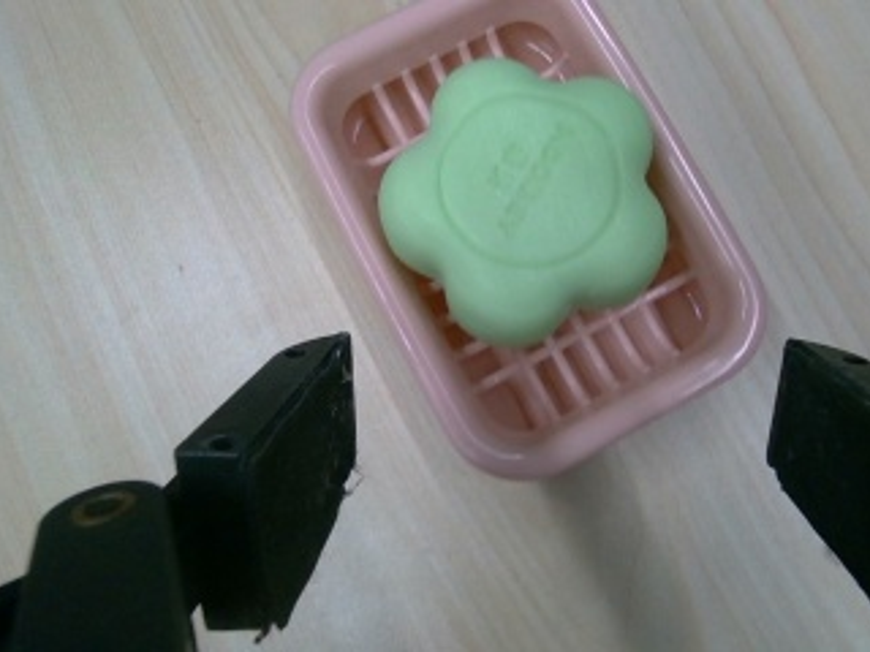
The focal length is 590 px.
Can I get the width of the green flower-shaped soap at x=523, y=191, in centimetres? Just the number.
6.5
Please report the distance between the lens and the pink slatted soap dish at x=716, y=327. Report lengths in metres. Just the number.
0.147
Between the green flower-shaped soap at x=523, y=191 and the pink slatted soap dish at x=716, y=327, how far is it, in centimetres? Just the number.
6.0
